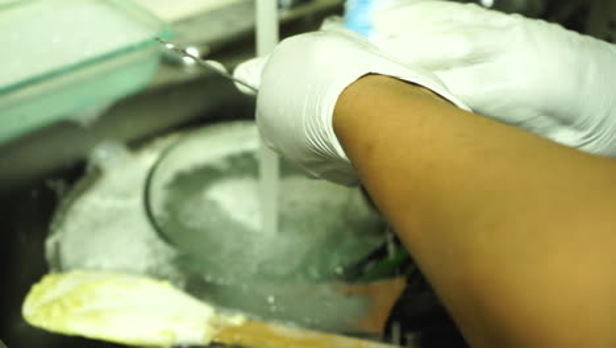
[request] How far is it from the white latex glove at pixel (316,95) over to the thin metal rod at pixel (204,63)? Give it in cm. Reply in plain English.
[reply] Close to 11.9 centimeters.
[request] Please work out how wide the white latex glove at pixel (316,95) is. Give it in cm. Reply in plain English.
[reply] About 10.4 centimeters, judging by the image.
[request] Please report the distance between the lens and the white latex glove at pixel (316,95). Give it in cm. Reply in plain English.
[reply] Maybe 56.6 centimeters.
